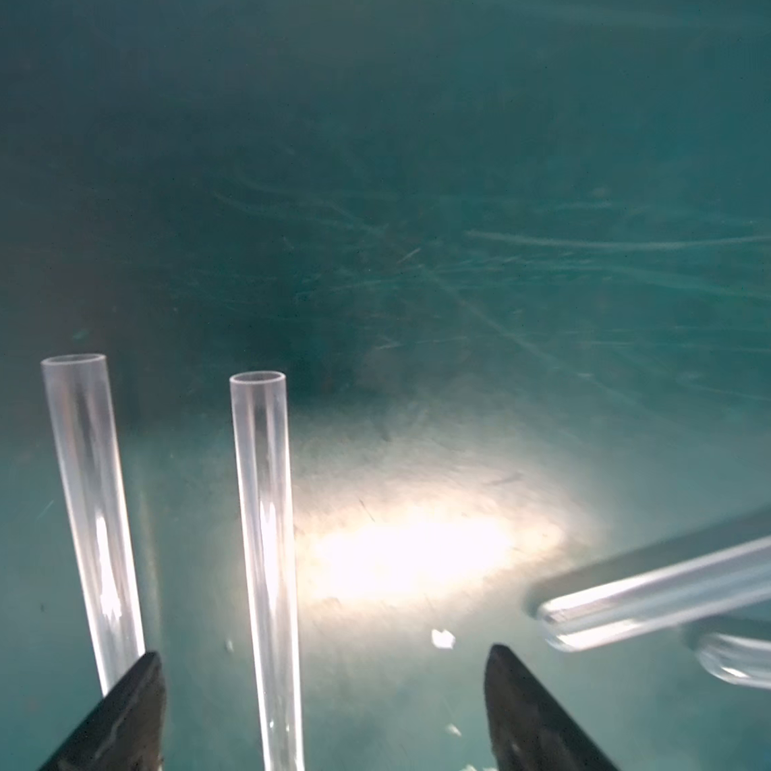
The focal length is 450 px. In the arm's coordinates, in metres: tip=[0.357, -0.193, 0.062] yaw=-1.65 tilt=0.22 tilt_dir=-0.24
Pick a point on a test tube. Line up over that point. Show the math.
Test tube: pixel (77, 387)
Where the gripper would land: (320, 513)
Offset right in the picture ≈ -0.070 m
Offset up in the picture ≈ 0.040 m
Picture right, in the arm's axes = (cos(yaw), sin(yaw)) = (cos(-1.65), sin(-1.65)) = (-0.079, -0.997)
Picture up, in the arm's axes = (-sin(yaw), cos(yaw)) = (0.997, -0.079)
Move = offset right × picture right + offset up × picture up = -0.070 × (-0.079, -0.997) + 0.040 × (0.997, -0.079) = (0.045, 0.067) m
Target = tip + move = (0.357, -0.193) + (0.045, 0.067) = (0.402, -0.126) m
Distance to move = √(0.045² + 0.067²) = 0.081 m
Lined up before the move (within 0.02 m)? 0.081 ≥ 0.02, so no
